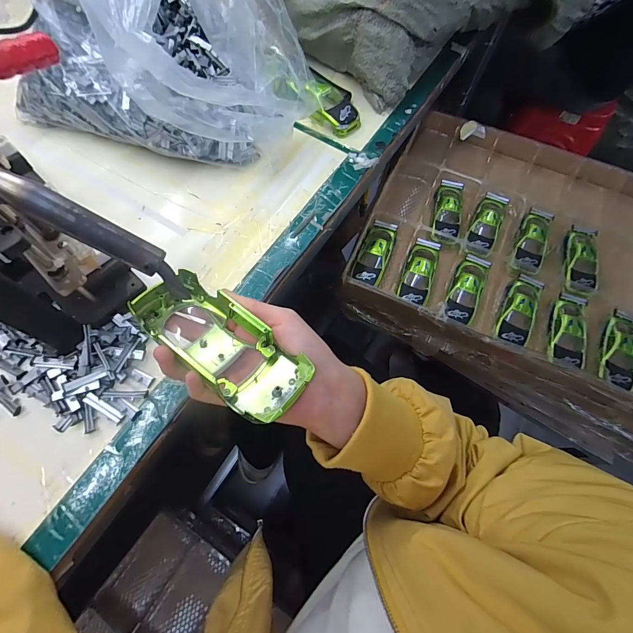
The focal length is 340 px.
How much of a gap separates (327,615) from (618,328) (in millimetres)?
591

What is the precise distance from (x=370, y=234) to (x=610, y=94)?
3.387ft

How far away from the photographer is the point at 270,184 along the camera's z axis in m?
0.455

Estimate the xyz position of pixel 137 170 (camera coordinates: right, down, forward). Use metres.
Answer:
(-0.246, -0.202, 0.460)

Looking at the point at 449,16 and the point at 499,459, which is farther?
the point at 449,16

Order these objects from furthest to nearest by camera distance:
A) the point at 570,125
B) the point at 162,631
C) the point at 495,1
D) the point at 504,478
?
the point at 570,125, the point at 162,631, the point at 495,1, the point at 504,478

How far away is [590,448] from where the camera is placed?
64.8 cm

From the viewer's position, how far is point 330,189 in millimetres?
464

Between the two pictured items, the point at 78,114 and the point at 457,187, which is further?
the point at 457,187

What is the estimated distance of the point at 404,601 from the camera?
0.213 m

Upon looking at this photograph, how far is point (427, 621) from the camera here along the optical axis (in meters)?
0.196

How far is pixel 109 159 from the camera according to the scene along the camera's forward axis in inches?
18.32

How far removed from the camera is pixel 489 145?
0.697 metres

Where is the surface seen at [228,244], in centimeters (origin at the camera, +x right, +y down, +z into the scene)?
(-10.9, -9.0, 41.9)

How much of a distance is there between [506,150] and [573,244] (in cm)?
24.8

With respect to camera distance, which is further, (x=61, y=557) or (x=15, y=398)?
(x=15, y=398)

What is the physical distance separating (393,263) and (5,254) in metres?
0.516

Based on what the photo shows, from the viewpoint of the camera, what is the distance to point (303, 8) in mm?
478

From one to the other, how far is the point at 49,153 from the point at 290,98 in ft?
1.106

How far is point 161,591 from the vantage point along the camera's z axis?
23.48 inches

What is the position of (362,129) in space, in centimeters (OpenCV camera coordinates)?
(7.0, -28.8, 51.2)

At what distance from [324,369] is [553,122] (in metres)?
1.445

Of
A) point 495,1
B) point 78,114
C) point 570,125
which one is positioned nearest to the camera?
point 78,114
